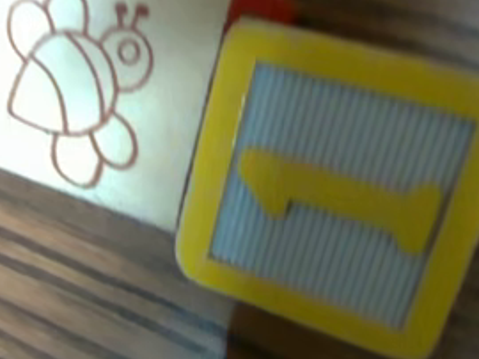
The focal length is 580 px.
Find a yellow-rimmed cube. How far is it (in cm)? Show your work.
Pixel: (355, 146)
Edges: (294, 318), (383, 50)
Apparent size = √((383 − 294)² + (318 − 50)²) = 282 px
True size ≈ 3.0 cm
Depth = focal length × true size / apparent size = 580 × 3.0 / 282 = 6.2 cm
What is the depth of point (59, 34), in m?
0.066
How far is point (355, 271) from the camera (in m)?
0.060
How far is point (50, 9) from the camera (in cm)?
6.6
